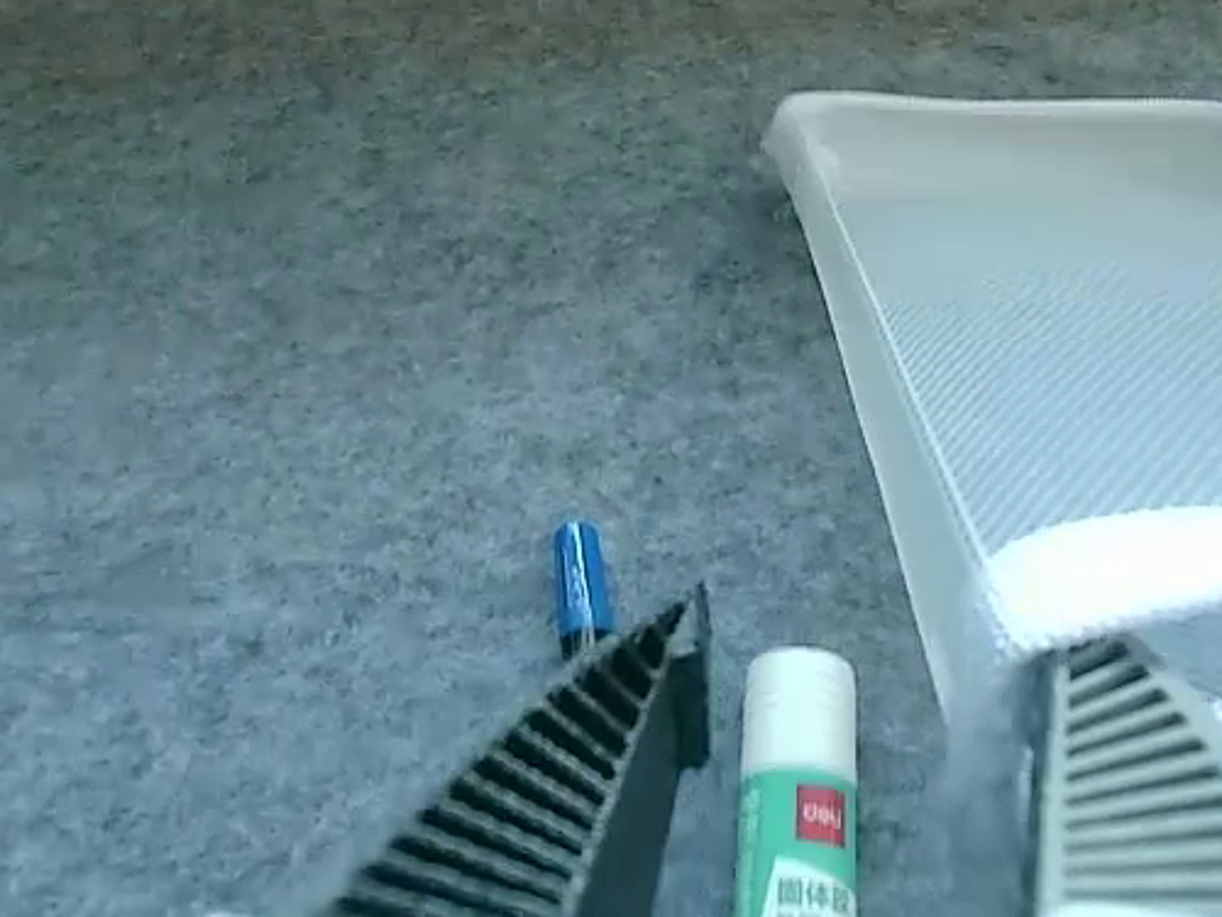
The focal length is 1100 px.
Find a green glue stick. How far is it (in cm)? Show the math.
Position in the image: (793, 861)
Edges: (736, 844), (856, 844)
Size in pixels = 856 - 736 = 120 px
Physical size ~ 2.0 cm
Distance = focal length * physical size / size in pixels = 1100 * 2.0 / 120 = 18.3 cm
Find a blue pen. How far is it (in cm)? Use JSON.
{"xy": [580, 580], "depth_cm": 23.0}
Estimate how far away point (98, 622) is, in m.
0.239
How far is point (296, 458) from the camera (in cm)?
26.4
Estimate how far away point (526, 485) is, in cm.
25.5
